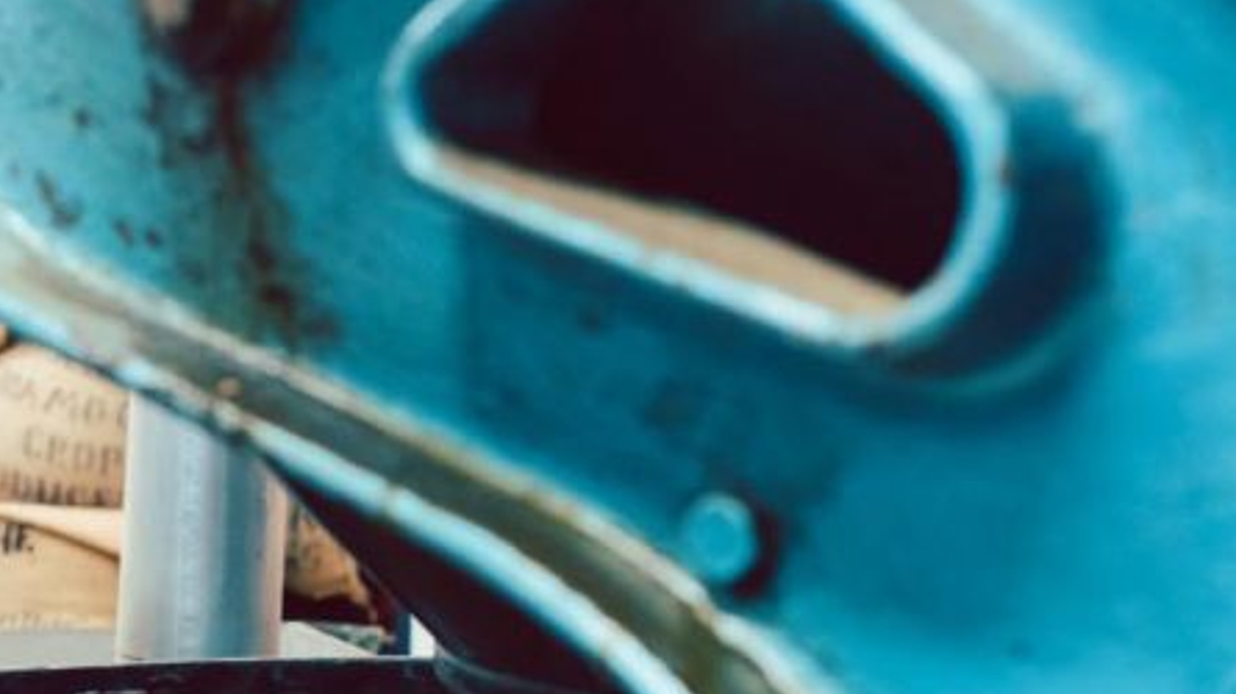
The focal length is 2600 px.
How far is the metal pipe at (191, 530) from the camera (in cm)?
225.6
